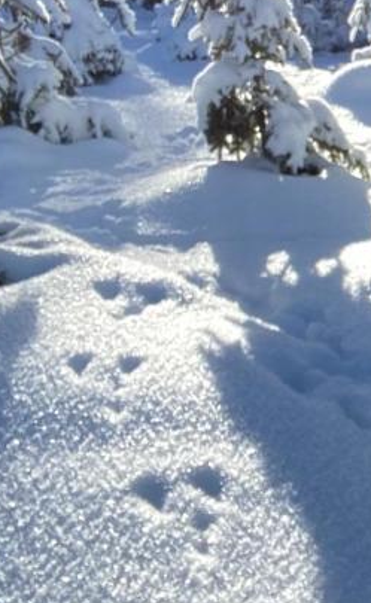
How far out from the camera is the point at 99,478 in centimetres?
284

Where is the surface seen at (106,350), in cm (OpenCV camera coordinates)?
(-31, 19, 364)

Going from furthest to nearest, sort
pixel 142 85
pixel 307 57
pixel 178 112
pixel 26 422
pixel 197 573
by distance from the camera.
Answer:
pixel 142 85 > pixel 178 112 > pixel 307 57 > pixel 26 422 > pixel 197 573

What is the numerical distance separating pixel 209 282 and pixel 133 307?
3.59 feet

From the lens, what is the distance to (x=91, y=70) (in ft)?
51.2

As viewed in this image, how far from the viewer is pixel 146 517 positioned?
269cm

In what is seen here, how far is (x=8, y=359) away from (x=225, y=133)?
480 cm

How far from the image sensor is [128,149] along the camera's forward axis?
9979 millimetres

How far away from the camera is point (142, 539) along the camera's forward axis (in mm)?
2606

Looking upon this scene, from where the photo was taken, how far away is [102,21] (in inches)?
594

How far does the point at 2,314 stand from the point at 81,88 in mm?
11514

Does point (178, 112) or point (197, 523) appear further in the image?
point (178, 112)

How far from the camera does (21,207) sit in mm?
6996

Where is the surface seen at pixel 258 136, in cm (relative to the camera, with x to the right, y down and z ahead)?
(65, -147, 780)

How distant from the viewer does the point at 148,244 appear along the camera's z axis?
234 inches

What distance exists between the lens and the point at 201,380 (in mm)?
3490

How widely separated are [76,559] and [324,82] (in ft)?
41.1

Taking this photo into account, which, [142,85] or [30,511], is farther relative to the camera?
[142,85]

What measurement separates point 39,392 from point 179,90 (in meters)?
12.8

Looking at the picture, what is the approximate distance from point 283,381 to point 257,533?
1146 mm

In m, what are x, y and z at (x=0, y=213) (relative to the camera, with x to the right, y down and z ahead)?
(-1.34, -0.65, 6.51)

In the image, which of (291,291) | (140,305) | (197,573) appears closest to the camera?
(197,573)
